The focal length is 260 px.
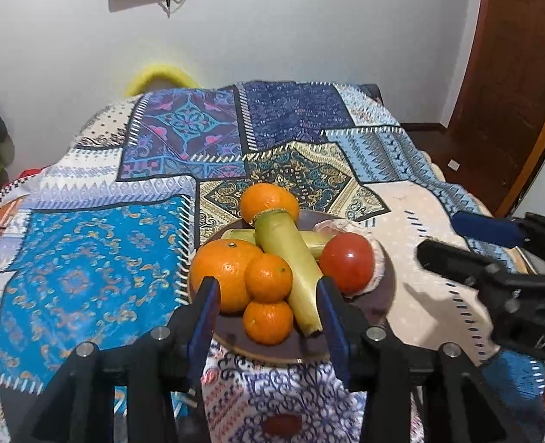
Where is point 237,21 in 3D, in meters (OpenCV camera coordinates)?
(-0.154, -0.886, 0.919)

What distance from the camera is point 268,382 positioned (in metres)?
0.183

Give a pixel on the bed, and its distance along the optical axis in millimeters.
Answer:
(97, 266), 230 millimeters

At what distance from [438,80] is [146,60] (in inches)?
75.43

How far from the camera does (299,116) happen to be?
0.446 metres

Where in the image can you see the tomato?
[347, 263]

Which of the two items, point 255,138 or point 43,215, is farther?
point 255,138

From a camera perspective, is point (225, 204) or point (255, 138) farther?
point (255, 138)

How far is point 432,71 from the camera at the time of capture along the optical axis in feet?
4.603

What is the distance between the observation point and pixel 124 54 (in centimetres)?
84.6

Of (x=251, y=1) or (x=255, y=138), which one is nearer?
(x=255, y=138)

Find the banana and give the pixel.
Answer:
[295, 264]

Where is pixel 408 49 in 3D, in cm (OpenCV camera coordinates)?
(85.9, -107.0, 123.6)

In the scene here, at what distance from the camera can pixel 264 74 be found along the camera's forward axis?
1155mm

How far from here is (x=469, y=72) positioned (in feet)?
4.328

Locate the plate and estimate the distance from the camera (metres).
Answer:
(381,309), 0.202 metres

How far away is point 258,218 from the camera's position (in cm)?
22.3

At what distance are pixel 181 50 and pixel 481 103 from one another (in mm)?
1967

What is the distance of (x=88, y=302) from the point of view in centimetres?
19.9

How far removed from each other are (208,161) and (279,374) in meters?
0.314

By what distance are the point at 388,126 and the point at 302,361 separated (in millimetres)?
459
